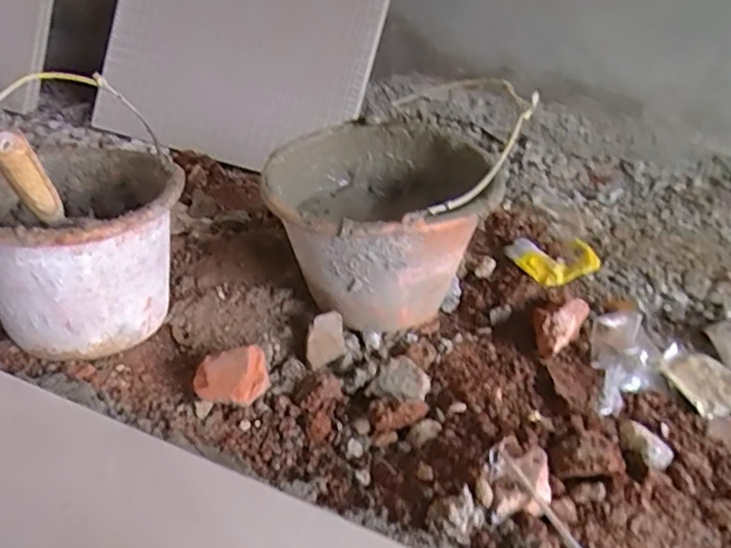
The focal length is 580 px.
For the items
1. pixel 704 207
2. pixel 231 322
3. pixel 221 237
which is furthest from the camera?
pixel 704 207

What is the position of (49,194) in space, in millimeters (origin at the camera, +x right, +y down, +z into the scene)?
(-309, -78, 572)

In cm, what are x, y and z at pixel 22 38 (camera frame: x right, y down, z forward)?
(-84.4, -58.0, 143.5)

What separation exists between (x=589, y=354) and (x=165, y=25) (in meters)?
1.115

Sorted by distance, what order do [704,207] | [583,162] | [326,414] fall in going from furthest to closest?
[583,162] → [704,207] → [326,414]

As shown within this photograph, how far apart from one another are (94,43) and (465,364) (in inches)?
47.20

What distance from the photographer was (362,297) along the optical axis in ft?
2.316

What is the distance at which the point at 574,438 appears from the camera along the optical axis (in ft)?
1.994

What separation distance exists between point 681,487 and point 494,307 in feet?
1.013

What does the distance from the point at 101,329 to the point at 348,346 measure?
0.290 m

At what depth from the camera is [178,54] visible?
1.283 meters

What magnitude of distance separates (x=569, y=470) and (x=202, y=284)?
52.9cm

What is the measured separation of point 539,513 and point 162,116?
3.557 ft

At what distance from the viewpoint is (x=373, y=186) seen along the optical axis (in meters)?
0.841

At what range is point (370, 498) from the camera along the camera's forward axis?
56.6 centimetres

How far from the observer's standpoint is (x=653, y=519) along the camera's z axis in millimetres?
560

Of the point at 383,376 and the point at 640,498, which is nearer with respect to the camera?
the point at 640,498

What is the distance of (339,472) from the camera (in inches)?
23.70

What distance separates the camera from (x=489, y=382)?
69.8 centimetres

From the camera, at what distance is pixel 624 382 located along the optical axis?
715 mm

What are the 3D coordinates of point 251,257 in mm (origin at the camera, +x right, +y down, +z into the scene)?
(-172, -25, 877)

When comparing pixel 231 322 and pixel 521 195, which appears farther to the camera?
pixel 521 195

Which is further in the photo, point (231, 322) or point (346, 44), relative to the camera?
point (346, 44)
